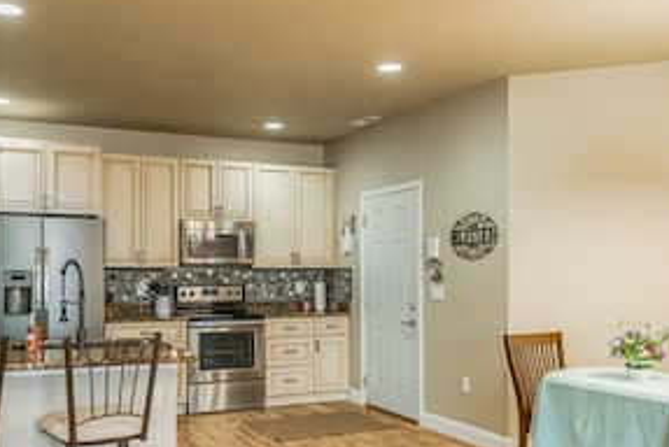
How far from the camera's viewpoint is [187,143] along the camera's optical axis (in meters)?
7.17

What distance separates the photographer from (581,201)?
5.01 meters

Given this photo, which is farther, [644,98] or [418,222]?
[418,222]

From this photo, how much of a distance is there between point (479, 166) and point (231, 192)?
102 inches

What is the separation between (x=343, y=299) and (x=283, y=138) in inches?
70.7

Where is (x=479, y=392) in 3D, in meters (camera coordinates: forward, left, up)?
(5.33, -1.06, -1.25)

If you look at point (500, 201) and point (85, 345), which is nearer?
point (85, 345)

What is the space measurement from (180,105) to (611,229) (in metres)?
3.44

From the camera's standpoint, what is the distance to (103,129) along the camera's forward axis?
6787 mm

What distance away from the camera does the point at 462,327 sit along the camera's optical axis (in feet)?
18.0

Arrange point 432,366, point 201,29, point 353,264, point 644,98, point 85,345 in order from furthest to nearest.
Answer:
1. point 353,264
2. point 432,366
3. point 644,98
4. point 201,29
5. point 85,345

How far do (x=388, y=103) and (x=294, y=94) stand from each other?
840 mm

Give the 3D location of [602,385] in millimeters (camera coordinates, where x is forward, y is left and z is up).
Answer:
(3710, -1354, -828)

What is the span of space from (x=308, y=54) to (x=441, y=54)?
2.76ft

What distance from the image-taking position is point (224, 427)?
589 centimetres

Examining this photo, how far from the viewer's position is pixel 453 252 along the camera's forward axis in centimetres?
562

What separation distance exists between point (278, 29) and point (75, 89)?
2.07 meters

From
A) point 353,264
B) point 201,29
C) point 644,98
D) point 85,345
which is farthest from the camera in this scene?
point 353,264

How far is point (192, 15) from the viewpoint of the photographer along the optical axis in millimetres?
3813

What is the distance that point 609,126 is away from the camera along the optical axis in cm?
500

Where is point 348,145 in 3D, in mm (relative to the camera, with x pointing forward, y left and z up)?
(7339, -127, 792)

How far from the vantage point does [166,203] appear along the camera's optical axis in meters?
6.60
